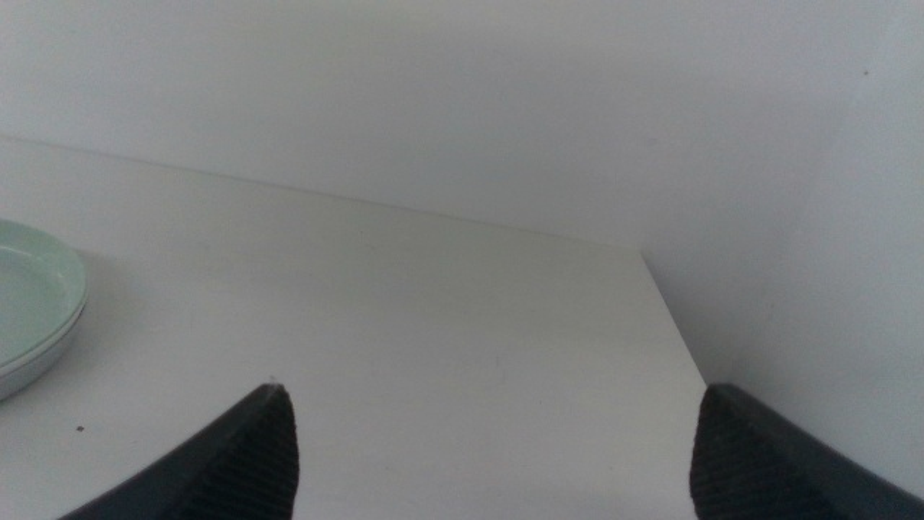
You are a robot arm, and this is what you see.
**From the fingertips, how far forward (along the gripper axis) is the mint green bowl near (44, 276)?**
283 millimetres

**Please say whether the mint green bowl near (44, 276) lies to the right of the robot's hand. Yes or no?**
no

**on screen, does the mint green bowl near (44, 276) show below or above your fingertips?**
above

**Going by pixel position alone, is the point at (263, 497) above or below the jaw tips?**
below

